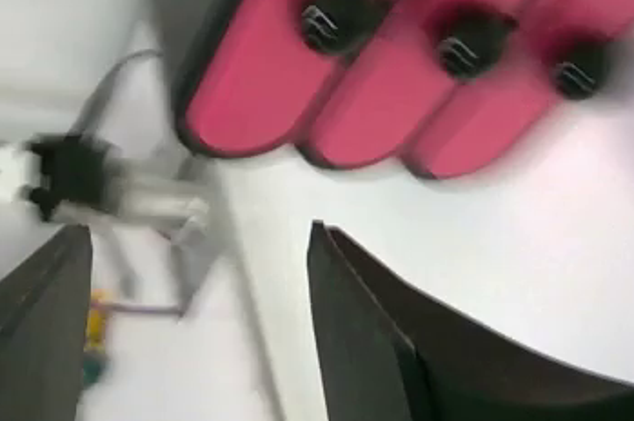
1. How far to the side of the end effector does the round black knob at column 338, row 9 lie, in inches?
1.7 inches to the right
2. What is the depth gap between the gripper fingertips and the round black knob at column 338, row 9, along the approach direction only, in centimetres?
Approx. 9.5 centimetres
